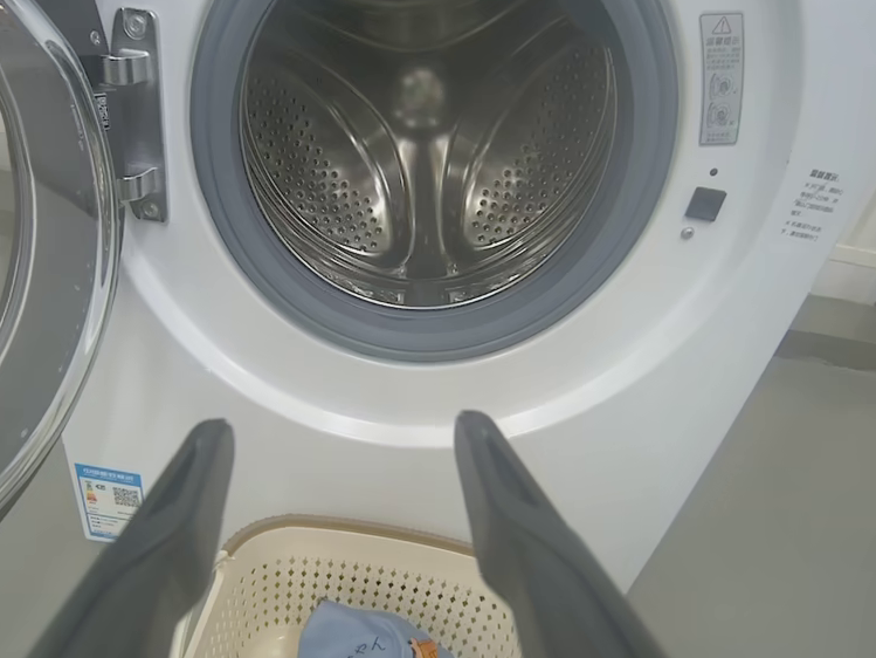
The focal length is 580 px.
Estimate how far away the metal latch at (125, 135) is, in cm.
36.7
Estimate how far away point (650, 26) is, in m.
0.354
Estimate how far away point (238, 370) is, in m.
0.503
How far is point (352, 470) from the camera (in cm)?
53.5
